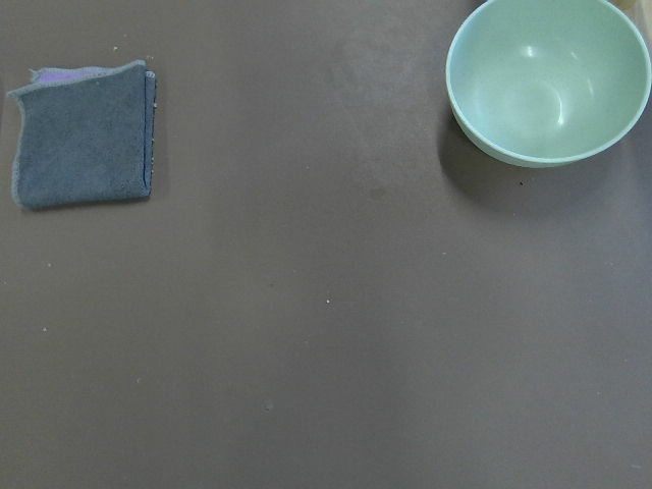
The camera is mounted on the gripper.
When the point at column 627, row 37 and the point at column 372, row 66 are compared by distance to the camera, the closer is the point at column 627, row 37.
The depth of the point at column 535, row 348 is 34.0cm.
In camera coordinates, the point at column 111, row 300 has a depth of 38.9cm.
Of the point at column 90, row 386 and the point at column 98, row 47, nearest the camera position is the point at column 90, row 386.
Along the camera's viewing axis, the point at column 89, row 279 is 39.5cm out.
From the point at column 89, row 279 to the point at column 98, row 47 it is 21.7cm.
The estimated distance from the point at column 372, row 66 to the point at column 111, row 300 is 29.2cm.
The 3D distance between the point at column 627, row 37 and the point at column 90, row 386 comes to 47.6cm.
